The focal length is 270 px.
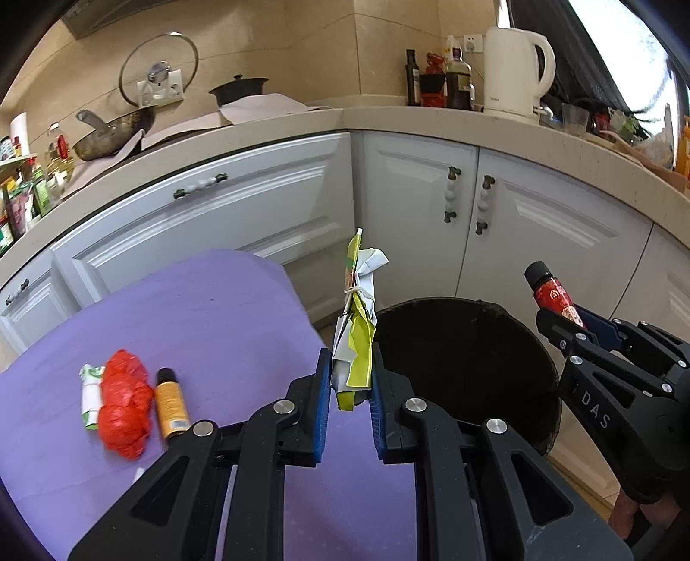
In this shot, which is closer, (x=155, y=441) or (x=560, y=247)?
(x=155, y=441)

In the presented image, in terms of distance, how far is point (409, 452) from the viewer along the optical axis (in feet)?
0.21

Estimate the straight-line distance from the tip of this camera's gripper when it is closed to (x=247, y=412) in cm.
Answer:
8.9

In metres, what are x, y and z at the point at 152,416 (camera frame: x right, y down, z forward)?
(-0.155, 0.100, 0.148)

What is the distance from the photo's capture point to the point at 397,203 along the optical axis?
61.9 cm

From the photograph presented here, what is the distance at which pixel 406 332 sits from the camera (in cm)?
36.1

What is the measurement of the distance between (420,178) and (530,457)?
1.871 ft

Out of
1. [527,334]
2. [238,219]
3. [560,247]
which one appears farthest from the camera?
[238,219]

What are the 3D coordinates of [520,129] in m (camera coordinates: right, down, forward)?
(0.258, -0.240, 0.278)

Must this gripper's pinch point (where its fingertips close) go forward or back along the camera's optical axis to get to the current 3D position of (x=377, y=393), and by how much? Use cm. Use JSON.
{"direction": "back", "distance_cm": 4.3}

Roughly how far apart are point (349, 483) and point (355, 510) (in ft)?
0.06

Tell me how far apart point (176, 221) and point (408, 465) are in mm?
562

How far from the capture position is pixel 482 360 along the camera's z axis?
0.34 metres

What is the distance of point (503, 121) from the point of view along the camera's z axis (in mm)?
295

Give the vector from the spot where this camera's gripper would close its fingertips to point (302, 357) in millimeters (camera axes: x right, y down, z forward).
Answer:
(-35, 17, 64)

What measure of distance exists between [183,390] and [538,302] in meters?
0.28

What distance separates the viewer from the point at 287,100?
0.65 metres

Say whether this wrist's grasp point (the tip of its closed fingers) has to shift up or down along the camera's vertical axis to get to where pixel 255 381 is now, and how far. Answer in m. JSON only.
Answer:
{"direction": "down", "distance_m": 0.033}

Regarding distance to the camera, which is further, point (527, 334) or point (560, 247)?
point (560, 247)

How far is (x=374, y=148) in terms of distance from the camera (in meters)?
0.59

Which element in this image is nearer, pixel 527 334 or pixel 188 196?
pixel 527 334

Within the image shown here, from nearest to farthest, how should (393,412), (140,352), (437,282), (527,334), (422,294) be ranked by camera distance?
(393,412) < (140,352) < (527,334) < (437,282) < (422,294)

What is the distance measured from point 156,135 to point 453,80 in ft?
2.65

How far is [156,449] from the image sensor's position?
0.13m

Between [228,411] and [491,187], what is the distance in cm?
49.8

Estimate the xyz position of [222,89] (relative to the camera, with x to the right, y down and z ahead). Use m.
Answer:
(-0.391, -0.618, 0.574)

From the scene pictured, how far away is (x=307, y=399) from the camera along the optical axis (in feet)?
0.28
